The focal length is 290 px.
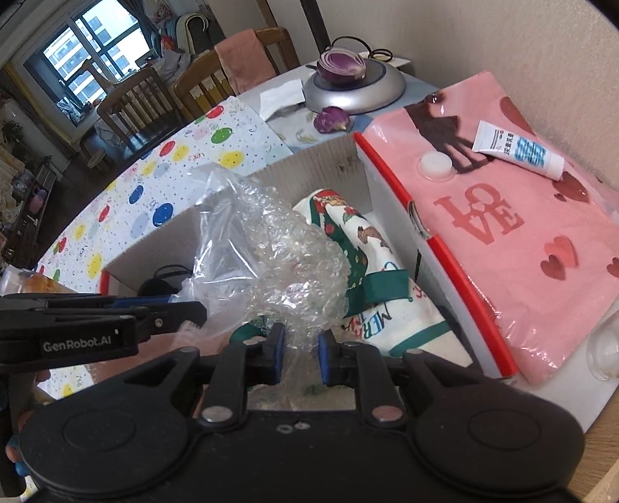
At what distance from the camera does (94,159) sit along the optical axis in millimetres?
2265

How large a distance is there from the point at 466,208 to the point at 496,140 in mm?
116

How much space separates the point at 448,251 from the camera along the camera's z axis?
141mm

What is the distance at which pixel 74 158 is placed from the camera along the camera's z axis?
3119 mm

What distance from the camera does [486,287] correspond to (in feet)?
0.65

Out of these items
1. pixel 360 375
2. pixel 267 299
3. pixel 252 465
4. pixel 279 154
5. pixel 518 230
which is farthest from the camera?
pixel 279 154

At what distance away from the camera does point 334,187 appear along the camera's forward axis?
248 millimetres

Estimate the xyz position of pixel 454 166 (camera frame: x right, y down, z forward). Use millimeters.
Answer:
(165, -105, 273)

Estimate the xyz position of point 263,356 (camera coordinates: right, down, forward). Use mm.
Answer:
(-15, 33, 99)

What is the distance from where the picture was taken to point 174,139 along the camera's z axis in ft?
1.67

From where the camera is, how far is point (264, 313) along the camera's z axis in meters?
0.14

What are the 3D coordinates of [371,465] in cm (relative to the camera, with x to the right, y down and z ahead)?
(1.3, 4.0, 4.5)

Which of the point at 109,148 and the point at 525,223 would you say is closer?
the point at 525,223

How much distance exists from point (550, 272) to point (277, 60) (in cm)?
103.6

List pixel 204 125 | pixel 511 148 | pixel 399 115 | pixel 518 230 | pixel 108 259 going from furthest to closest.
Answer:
1. pixel 204 125
2. pixel 108 259
3. pixel 399 115
4. pixel 511 148
5. pixel 518 230

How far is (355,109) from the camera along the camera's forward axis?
366mm

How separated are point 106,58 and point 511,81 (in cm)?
489.1

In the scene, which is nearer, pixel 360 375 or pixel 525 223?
pixel 360 375

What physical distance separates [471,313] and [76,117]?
513.6 cm

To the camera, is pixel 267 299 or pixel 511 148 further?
pixel 511 148

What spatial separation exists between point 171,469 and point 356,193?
253 mm

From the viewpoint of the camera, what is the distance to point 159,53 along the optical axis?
2.59 meters

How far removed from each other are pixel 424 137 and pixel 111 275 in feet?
1.22
